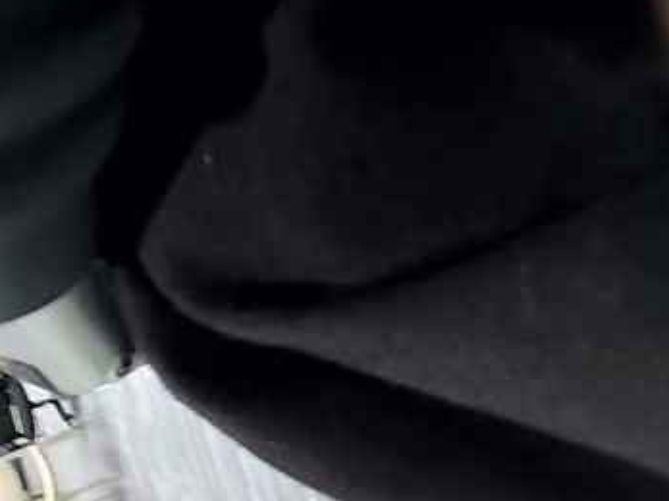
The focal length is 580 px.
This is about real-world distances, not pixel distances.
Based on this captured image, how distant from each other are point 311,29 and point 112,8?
2.8cm

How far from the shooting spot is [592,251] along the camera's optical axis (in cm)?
7.6

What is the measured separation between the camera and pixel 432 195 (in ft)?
0.265

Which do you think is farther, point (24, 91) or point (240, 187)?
point (240, 187)

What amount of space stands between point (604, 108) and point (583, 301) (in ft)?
0.078

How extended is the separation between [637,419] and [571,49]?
4.6 centimetres

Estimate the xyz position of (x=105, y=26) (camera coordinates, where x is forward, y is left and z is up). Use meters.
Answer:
(0.062, 0.024, 0.024)

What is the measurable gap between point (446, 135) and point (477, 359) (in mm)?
30

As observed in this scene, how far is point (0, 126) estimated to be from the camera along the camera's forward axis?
0.192 ft

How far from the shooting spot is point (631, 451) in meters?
0.078

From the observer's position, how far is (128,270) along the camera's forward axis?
3.44 inches

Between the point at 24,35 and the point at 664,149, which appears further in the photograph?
the point at 664,149

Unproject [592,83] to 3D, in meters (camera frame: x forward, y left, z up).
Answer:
(0.078, -0.031, 0.020)

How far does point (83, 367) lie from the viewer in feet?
0.321

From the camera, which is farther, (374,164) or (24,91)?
(374,164)

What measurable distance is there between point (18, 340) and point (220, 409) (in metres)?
0.035

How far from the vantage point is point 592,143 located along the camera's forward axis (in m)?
0.078

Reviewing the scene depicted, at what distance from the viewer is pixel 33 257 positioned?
7.5 cm

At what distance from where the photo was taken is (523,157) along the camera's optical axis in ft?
0.262

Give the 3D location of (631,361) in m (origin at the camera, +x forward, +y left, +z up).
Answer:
(0.075, -0.036, -0.014)
